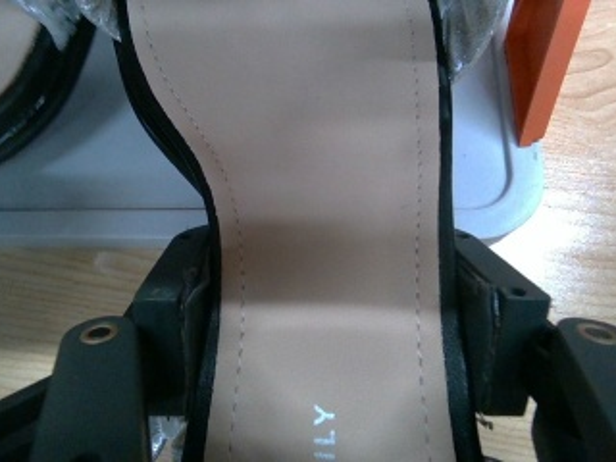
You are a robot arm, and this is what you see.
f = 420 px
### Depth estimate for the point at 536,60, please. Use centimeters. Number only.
12.1

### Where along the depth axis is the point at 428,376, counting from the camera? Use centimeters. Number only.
7.1

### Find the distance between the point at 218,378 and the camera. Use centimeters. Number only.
7.0

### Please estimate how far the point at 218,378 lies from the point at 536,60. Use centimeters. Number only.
11.9

